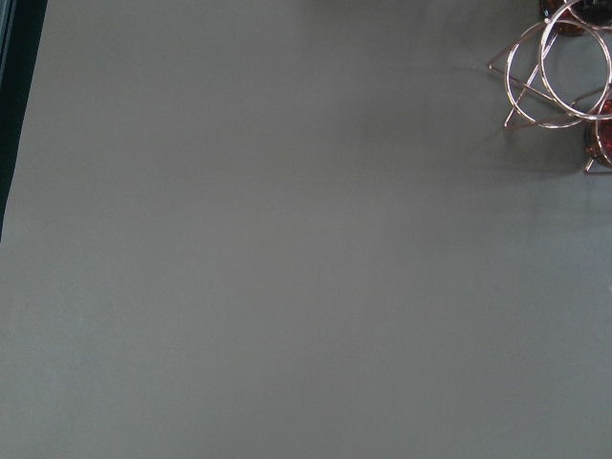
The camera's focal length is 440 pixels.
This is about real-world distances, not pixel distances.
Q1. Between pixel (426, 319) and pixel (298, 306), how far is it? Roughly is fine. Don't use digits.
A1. fourteen centimetres

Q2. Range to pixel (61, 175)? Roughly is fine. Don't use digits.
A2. forty-seven centimetres

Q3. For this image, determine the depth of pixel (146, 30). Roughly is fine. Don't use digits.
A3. forty-five centimetres

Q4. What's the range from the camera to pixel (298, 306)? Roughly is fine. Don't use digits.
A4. forty-eight centimetres

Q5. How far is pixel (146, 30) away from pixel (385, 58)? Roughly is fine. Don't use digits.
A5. twenty-five centimetres

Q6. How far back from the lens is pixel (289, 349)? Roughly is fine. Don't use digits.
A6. forty-nine centimetres

